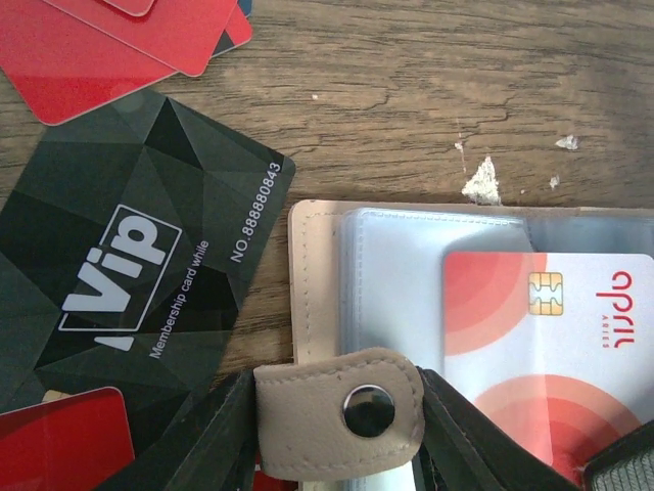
Operator: With col = 1 - int(2 * x / width), which index would the black plastic VIP card at (141, 210) get, column 0 or column 1?
Robot: column 1
Operator: Suppose a robot drags the red VIP card at (66, 444) a little to the left. Relative to the image, is that toward the centre or away from the centre?
Robot: away from the centre
